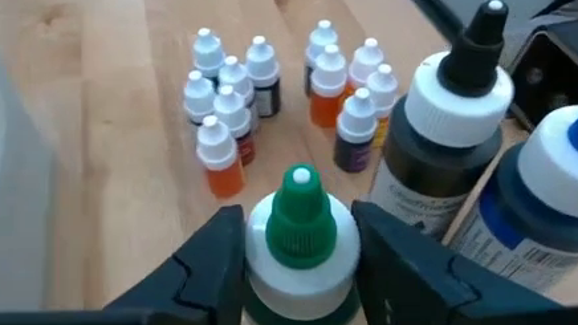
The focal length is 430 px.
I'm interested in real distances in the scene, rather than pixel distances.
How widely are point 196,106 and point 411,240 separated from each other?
143mm

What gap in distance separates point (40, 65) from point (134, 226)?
0.153 meters

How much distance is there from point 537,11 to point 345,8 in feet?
4.812

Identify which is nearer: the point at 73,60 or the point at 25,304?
the point at 25,304

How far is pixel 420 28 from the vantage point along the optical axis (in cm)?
28.8

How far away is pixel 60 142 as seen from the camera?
0.779 ft

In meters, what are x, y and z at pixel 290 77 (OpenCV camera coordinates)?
(0.001, -0.052, 0.264)

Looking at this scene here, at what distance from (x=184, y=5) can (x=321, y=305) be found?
28.0 cm

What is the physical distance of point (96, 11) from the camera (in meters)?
0.311

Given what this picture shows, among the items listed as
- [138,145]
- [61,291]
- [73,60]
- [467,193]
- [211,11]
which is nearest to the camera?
[467,193]

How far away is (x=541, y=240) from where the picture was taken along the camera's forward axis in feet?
0.411

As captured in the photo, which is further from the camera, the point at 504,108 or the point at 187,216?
the point at 187,216

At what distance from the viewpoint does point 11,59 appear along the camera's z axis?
28.1cm

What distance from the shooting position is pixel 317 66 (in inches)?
8.31

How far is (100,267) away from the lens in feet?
0.636

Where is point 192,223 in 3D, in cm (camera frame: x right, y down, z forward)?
(-4.7, 2.9, 20.7)

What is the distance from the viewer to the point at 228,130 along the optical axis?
0.188 metres

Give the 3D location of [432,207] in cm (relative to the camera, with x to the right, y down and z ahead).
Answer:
(4.9, 1.5, 15.2)

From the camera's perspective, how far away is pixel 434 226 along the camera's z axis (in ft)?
0.534

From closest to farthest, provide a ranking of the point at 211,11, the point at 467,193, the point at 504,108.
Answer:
the point at 504,108
the point at 467,193
the point at 211,11

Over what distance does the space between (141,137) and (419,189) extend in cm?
15.9

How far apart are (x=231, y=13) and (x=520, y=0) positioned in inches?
60.72

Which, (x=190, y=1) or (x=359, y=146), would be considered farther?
(x=190, y=1)
